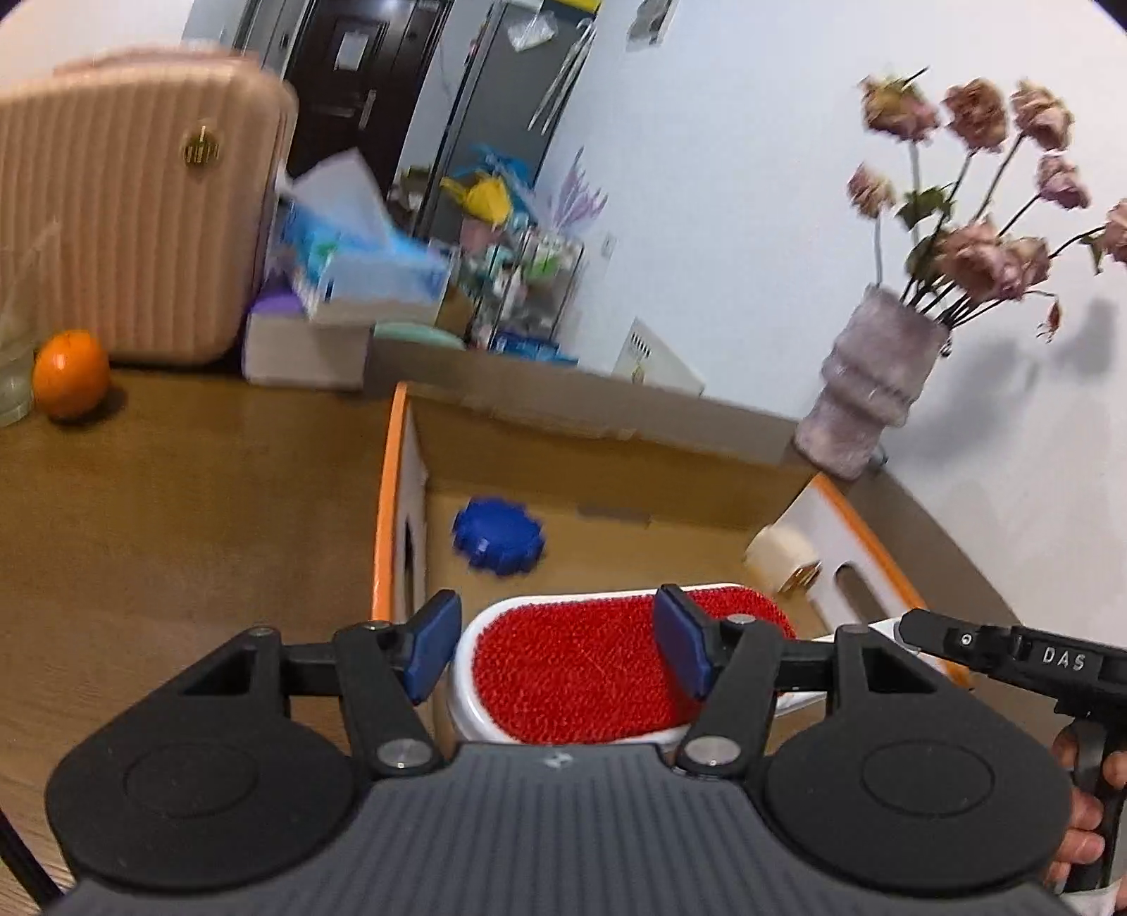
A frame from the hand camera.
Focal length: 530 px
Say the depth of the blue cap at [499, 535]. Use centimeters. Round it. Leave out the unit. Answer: 29
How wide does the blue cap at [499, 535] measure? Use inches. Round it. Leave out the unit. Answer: 2
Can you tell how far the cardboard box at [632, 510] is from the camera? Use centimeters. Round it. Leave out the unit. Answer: 37
